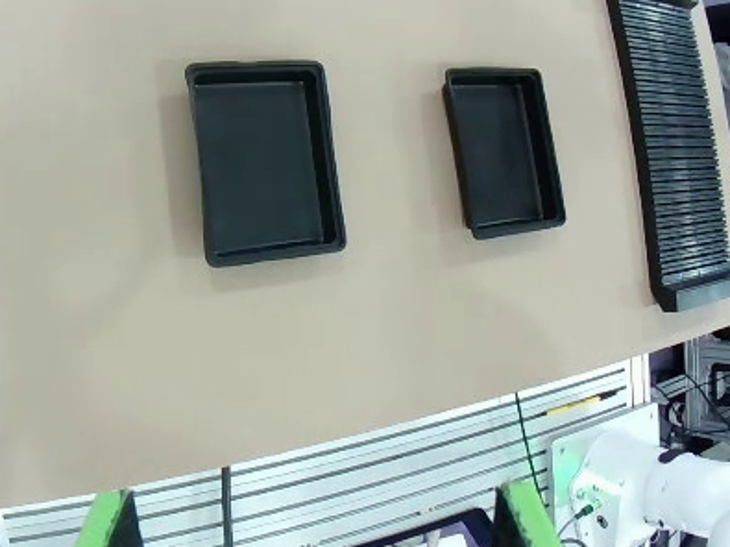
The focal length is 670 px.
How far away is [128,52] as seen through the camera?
58.2cm

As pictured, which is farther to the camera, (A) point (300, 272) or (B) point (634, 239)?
(B) point (634, 239)

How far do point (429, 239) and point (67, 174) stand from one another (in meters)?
0.379

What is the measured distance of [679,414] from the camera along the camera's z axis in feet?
7.086

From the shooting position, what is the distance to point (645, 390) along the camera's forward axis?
106.1 cm

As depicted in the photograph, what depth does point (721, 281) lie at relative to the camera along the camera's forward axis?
0.884 metres

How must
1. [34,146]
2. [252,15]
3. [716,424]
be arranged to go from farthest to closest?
[716,424] > [252,15] > [34,146]

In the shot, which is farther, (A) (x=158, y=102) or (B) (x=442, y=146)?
(B) (x=442, y=146)

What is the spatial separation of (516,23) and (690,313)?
0.491 meters

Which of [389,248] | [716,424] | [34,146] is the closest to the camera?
[34,146]

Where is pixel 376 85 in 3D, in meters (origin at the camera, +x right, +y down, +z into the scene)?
(0.014, -0.201, 0.695)

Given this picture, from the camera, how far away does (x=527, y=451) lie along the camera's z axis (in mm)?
937

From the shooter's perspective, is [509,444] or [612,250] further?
[509,444]

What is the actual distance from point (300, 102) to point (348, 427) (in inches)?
13.23

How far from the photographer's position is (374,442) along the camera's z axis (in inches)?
33.16

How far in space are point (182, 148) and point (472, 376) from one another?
40.0 cm

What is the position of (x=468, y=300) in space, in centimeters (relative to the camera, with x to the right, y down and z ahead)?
(11.6, 3.0, 74.1)

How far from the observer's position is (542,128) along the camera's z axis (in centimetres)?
76.5

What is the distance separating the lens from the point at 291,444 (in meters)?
0.650

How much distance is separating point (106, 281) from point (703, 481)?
0.789 m

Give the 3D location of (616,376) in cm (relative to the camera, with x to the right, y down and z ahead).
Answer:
(41.3, 16.4, 103.0)

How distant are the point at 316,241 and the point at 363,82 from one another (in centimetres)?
18.1

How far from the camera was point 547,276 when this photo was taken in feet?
2.599
